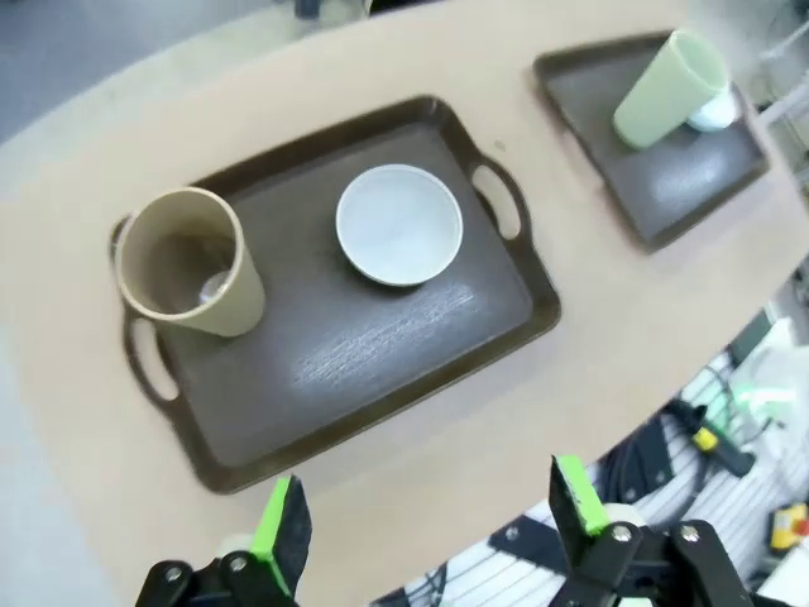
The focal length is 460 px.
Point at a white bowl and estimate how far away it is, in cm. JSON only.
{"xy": [397, 225], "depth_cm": 44.3}
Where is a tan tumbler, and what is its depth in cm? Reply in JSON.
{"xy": [188, 258], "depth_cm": 36.8}
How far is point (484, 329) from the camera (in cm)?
45.1
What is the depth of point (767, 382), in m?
0.633
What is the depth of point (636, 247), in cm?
50.2
